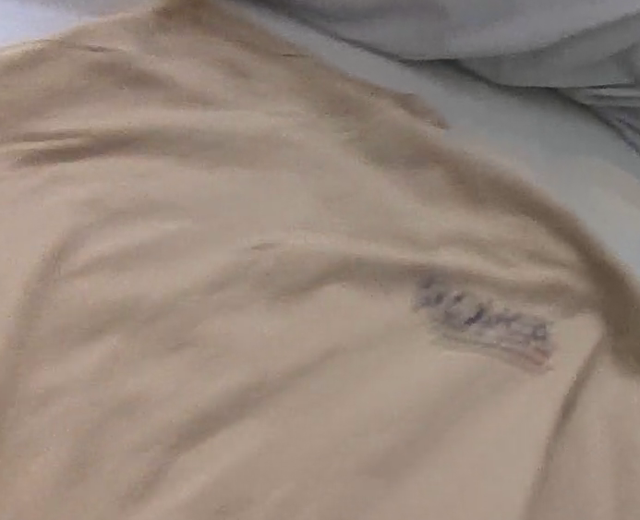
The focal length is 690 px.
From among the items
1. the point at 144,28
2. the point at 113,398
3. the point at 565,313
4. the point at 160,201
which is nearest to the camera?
the point at 113,398

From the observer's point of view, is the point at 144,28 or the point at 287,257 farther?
the point at 144,28

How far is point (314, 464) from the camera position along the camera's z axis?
0.797ft

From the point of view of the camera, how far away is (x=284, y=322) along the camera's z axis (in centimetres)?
28.6

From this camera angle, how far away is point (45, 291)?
0.839 ft

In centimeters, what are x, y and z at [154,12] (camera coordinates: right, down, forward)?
(-11.1, -15.7, 40.8)

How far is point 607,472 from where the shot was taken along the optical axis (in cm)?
28.4

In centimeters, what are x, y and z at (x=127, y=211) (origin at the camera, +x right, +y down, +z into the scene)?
(-8.7, -2.4, 29.9)

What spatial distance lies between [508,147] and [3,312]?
373 millimetres

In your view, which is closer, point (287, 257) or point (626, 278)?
point (287, 257)

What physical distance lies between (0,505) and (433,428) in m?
0.172

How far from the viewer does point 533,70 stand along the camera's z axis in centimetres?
53.8

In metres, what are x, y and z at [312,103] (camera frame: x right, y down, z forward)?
(-0.008, -0.094, 0.409)

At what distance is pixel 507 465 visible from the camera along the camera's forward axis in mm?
271

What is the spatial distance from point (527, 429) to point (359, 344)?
84 millimetres

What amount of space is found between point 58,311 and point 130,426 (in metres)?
0.056

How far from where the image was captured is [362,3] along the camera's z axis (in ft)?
1.577

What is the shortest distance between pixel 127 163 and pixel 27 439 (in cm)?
14.8

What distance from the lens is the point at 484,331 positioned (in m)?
0.323

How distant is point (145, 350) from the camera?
10.00 inches

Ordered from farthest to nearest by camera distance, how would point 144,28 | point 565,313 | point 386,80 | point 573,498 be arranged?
point 386,80, point 144,28, point 565,313, point 573,498

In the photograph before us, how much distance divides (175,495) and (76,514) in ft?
0.115

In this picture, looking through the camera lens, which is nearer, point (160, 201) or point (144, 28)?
point (160, 201)
